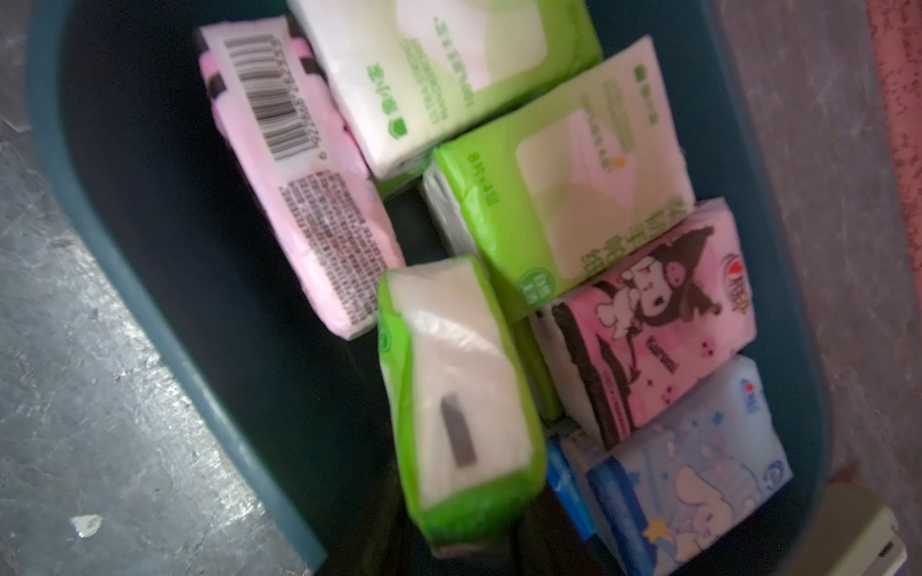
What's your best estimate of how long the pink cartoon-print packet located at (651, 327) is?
7.6 cm
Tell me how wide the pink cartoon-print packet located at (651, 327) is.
4.9 cm
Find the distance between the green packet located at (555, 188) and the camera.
9.1 cm
